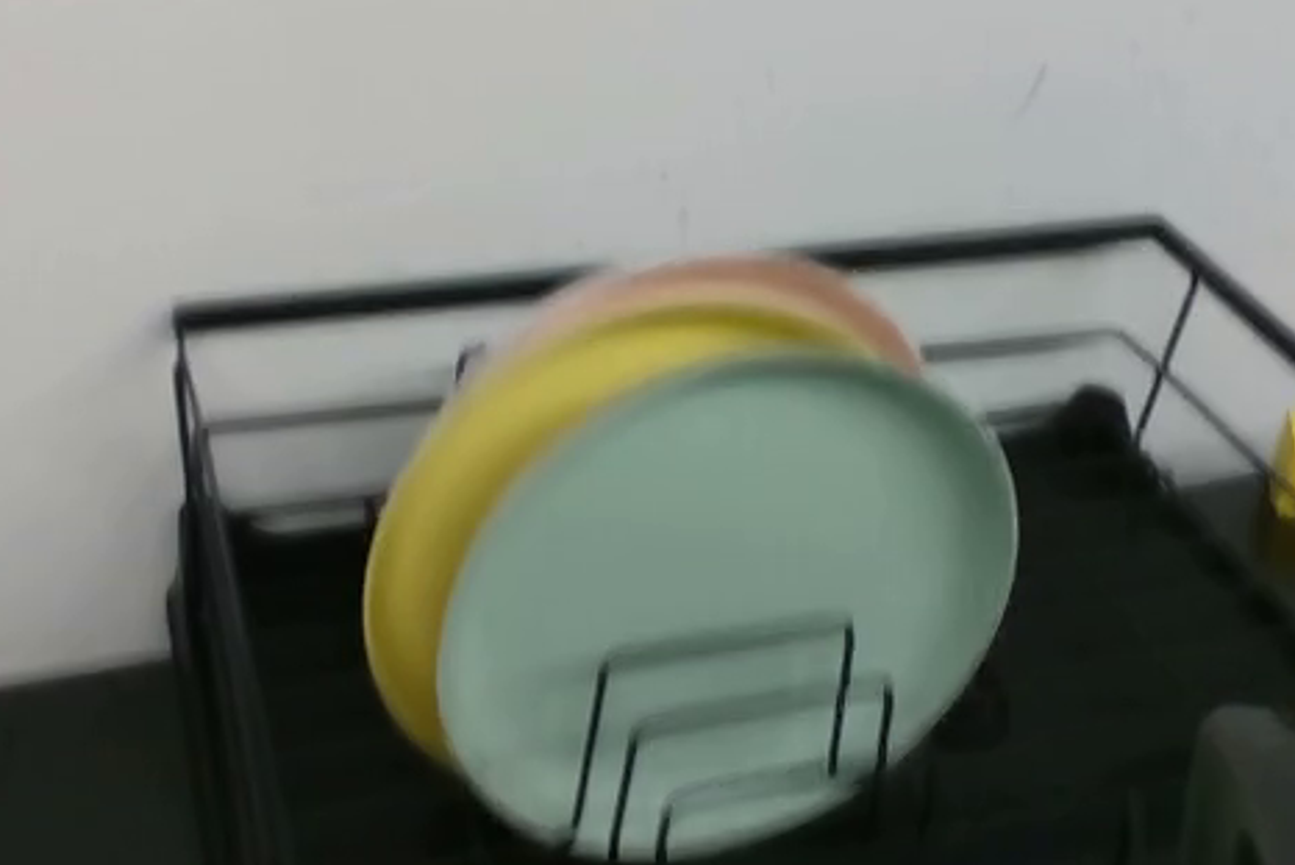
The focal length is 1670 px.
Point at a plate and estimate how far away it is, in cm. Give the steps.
Pixel: (765, 502)
Endpoints: (475, 785), (972, 419)
Apparent size = √((972 - 475)² + (785 - 419)²) = 617 px
Actual size ≈ 20.1 cm
Depth = focal length · actual size / apparent size = 1670 · 20.1 / 617 = 54.4 cm
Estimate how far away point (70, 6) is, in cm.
54.3
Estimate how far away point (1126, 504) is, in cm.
78.3
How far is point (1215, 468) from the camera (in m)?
0.84
